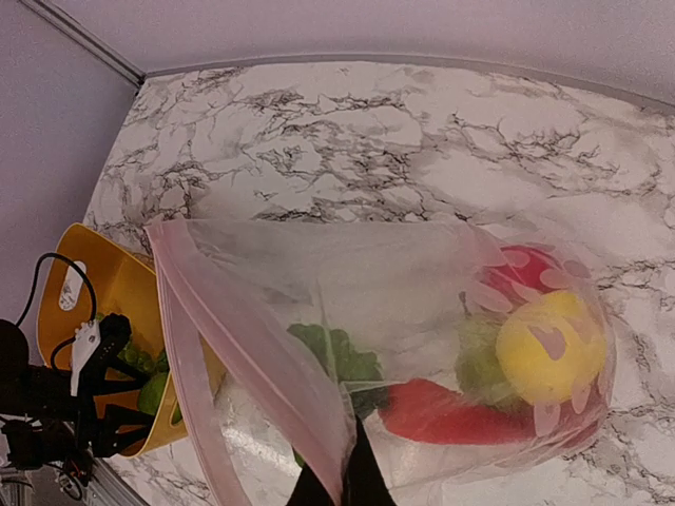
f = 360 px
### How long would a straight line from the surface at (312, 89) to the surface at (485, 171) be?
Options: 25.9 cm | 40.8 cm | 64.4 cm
25.9 cm

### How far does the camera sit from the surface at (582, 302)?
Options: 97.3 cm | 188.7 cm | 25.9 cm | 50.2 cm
25.9 cm

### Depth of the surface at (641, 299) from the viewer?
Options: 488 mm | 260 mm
260 mm

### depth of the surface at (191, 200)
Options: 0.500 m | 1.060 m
0.500 m

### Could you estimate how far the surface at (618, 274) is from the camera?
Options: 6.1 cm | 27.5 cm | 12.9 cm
27.5 cm

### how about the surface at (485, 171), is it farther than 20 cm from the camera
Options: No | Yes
Yes

